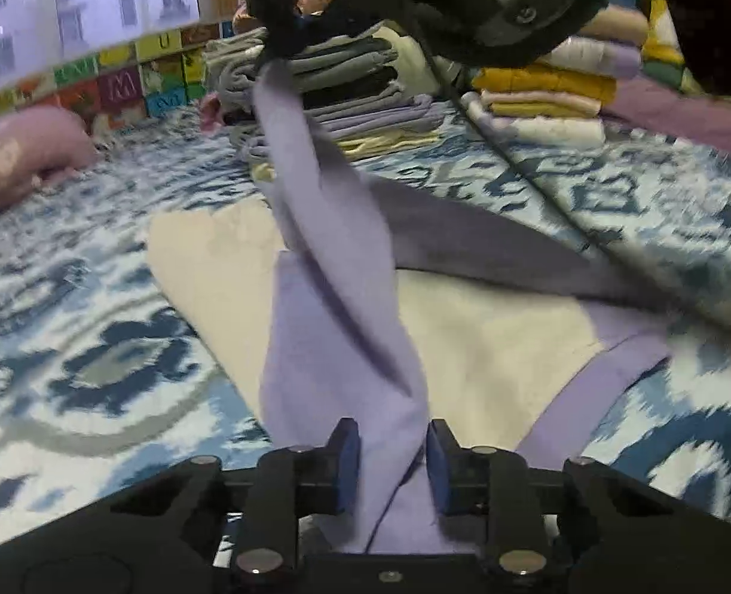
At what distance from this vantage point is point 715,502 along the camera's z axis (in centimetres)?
12.0

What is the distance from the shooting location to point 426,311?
226 mm

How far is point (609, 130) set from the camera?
2.106ft

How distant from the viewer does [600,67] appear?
1.530ft

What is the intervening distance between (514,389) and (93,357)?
0.779 feet

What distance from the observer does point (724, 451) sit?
13.6cm

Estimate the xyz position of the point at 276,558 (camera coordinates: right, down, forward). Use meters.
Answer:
(-0.014, 0.040, 0.059)

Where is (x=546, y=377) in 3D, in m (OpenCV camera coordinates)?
(0.078, 0.034, 0.178)

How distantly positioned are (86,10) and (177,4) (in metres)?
0.389

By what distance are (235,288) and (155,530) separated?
217mm

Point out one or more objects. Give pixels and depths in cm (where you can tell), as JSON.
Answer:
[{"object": "lavender garment", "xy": [342, 300]}, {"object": "cream garment", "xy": [484, 349], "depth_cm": 19.7}]

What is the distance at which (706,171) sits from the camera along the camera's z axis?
1.401ft

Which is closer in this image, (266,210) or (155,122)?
(266,210)

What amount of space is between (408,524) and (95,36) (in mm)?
1923

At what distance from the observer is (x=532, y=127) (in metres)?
0.548

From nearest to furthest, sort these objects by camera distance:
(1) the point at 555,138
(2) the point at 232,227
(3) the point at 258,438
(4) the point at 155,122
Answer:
(3) the point at 258,438 < (2) the point at 232,227 < (1) the point at 555,138 < (4) the point at 155,122

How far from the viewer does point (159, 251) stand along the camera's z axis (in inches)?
13.27
